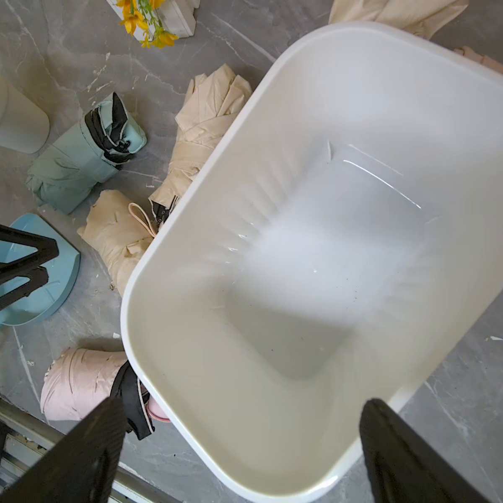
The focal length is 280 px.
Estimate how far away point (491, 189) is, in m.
0.169
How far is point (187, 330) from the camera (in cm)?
24.8
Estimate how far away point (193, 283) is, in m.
0.247
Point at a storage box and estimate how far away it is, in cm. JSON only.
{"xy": [130, 304], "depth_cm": 19.3}
